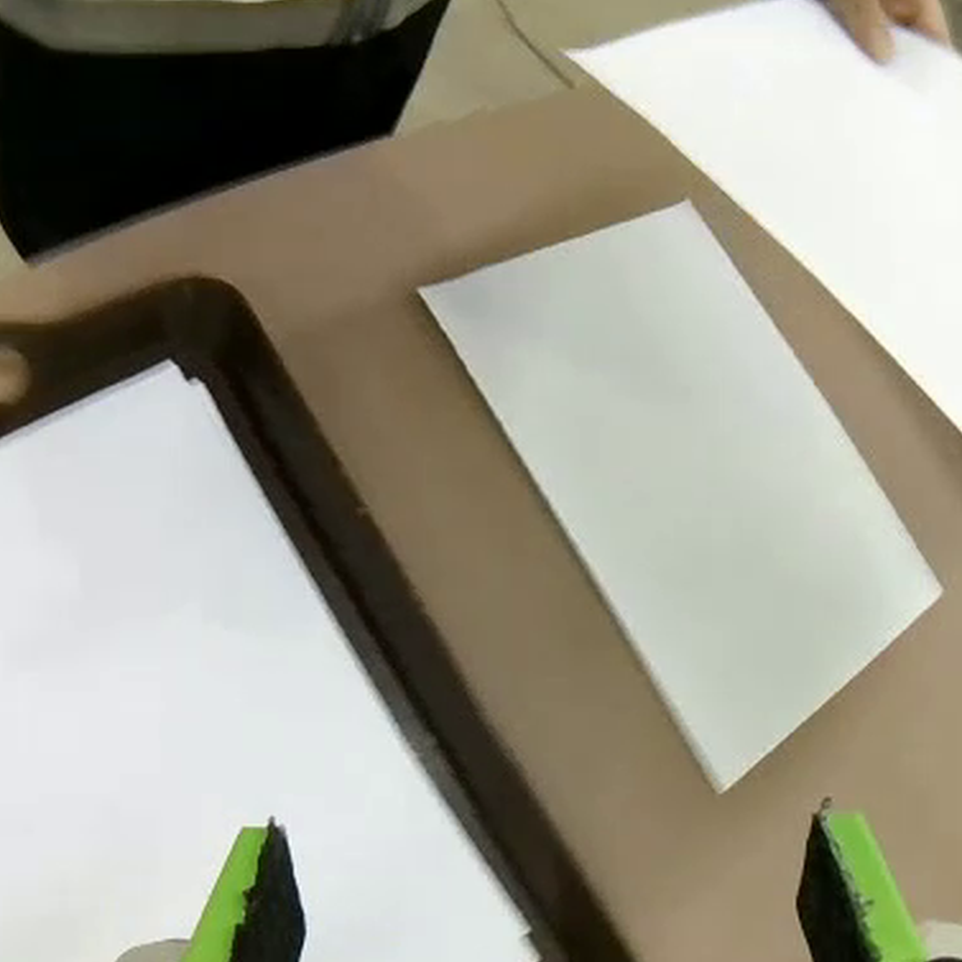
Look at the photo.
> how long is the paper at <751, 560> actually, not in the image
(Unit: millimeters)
It comes to about 293 millimeters.
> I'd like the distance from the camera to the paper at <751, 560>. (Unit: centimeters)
Estimated at 48.6 centimeters.
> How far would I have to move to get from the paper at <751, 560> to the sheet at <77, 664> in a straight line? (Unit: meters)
Just about 0.338 meters.
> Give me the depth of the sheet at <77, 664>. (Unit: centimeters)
Approximately 33.8 centimeters.
